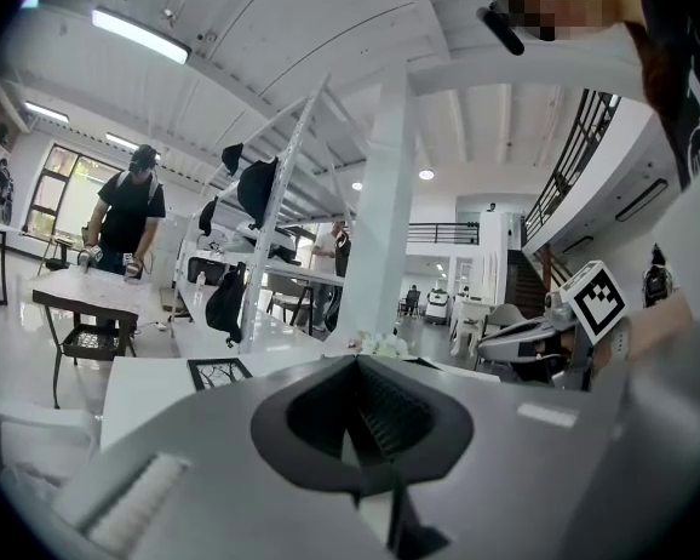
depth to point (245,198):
54 cm
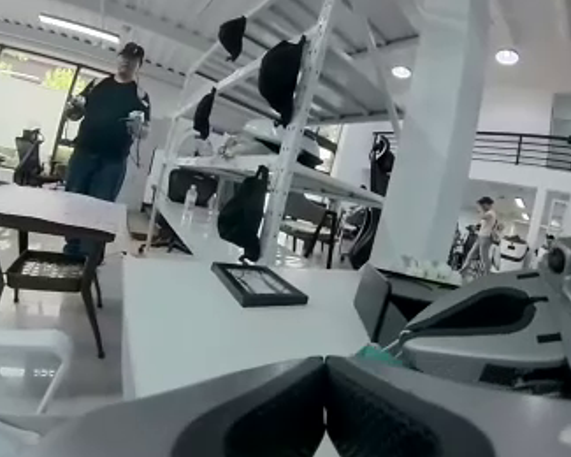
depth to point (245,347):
27 cm
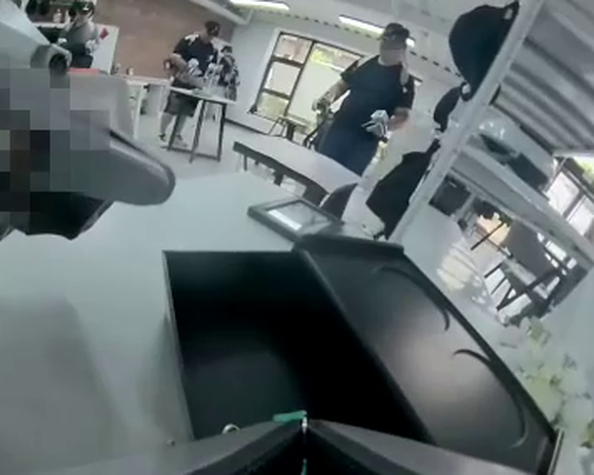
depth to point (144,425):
11 cm
